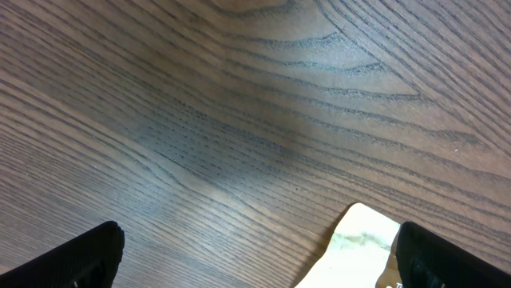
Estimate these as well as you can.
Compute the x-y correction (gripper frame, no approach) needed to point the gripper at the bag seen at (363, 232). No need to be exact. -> right 84 millimetres, down 78 millimetres
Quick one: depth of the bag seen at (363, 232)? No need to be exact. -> roughly 201 millimetres
